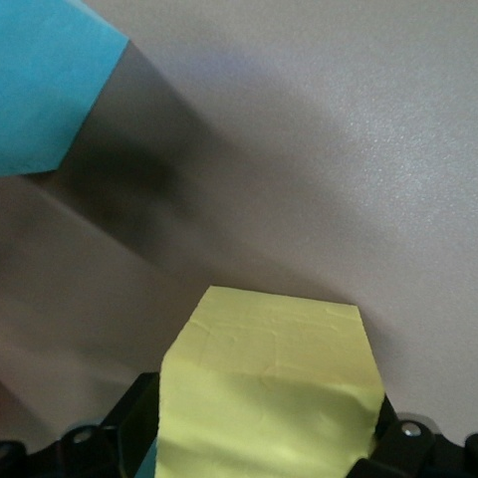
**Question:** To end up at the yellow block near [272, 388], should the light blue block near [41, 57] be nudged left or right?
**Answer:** right

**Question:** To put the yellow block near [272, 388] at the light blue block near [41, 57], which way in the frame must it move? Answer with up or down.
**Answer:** up

